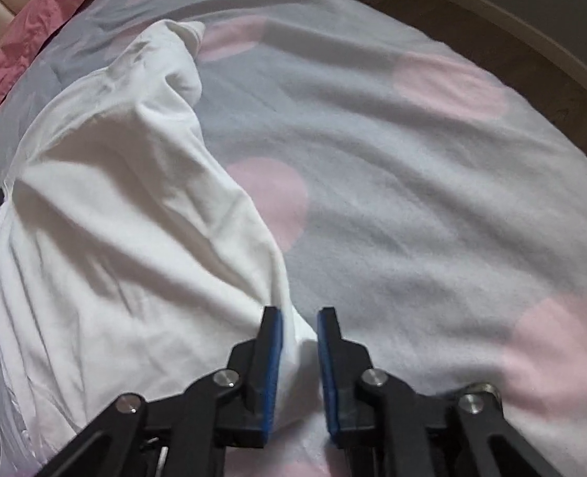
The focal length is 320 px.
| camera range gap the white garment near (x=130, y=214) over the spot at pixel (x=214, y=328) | 21mm |
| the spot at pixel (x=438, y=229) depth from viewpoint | 146mm |
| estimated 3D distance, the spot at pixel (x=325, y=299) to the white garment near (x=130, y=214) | 113mm |
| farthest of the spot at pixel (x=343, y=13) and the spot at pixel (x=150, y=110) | the spot at pixel (x=343, y=13) |
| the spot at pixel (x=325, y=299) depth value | 151mm |
